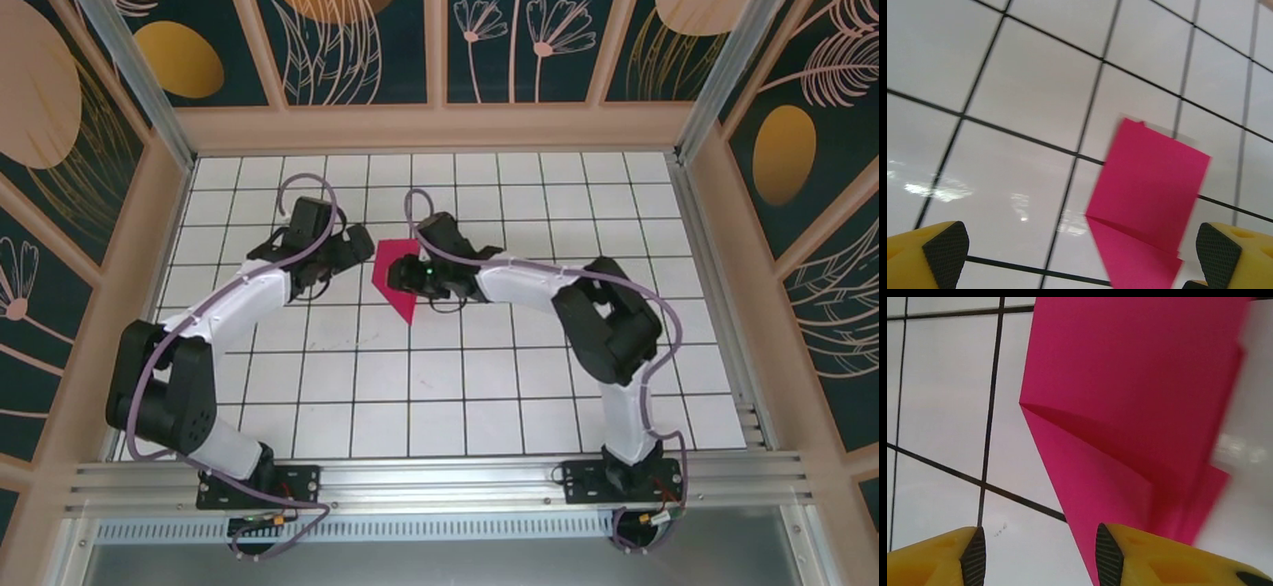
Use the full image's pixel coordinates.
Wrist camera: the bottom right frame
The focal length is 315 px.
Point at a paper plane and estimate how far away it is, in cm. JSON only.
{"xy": [1138, 367], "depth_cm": 12.6}
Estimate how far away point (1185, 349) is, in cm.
11.5
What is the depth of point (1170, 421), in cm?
11.9
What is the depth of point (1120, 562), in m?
0.07
